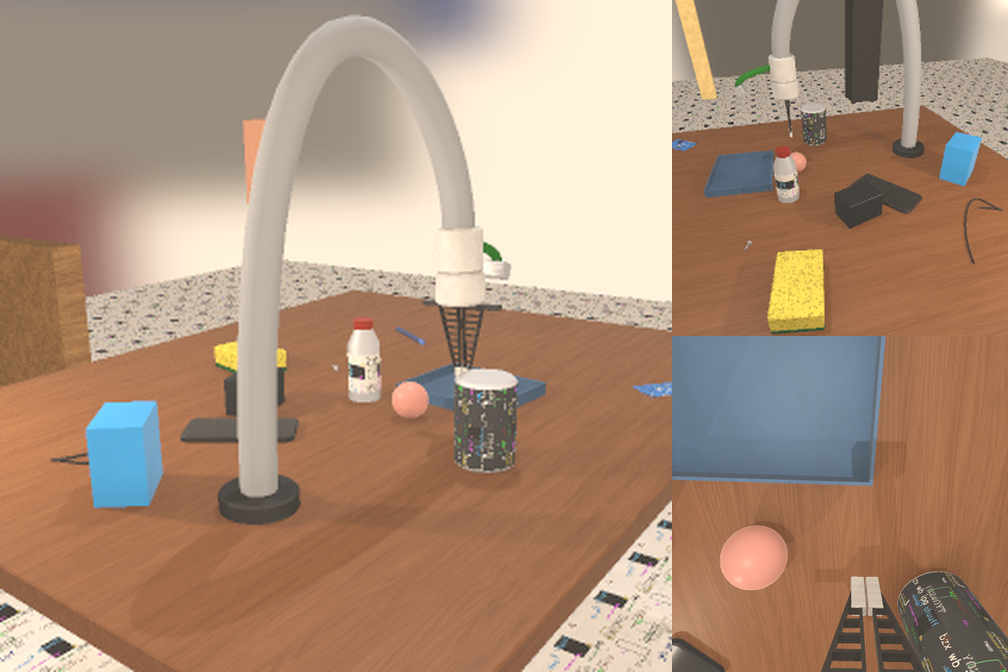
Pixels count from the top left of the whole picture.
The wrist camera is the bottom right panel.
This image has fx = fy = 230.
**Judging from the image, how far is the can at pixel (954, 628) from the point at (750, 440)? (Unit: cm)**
My estimate is 20.9 cm.

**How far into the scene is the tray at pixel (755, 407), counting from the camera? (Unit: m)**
Somewhere near 0.171 m.

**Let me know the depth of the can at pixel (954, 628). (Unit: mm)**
I'd estimate 166 mm.

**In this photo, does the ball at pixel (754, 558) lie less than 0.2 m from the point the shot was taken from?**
yes

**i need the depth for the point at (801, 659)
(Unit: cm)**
Roughly 26.9 cm from the viewpoint.

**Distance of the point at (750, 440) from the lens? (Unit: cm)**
17.9 cm.

